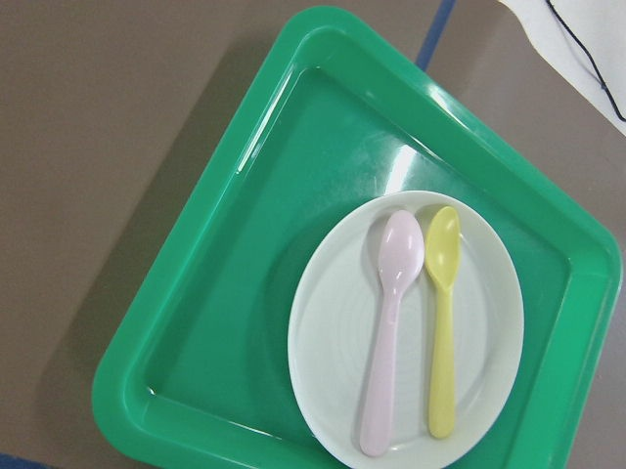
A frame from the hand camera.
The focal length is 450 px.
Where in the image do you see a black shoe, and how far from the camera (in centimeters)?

I don't see any black shoe in this image.

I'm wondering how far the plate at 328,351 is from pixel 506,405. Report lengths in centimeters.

17.1cm

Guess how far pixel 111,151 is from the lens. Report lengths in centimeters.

27.1cm

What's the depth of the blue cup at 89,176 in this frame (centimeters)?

I don't see any blue cup in this image.

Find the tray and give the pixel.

235,284

